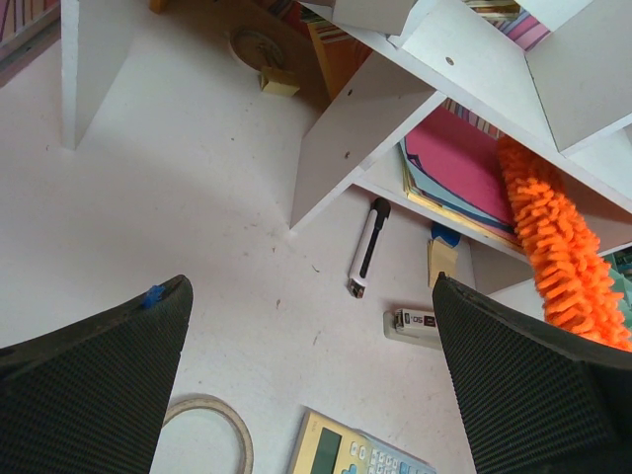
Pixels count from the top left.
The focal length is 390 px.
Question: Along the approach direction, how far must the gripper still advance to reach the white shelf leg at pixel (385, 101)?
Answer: around 9.4 inches

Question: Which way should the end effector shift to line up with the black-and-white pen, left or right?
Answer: right

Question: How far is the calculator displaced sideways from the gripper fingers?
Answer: right 0.6 inches

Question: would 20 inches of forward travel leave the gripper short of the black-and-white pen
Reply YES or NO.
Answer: NO

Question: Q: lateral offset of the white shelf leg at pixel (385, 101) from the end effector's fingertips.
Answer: right 2.6 inches

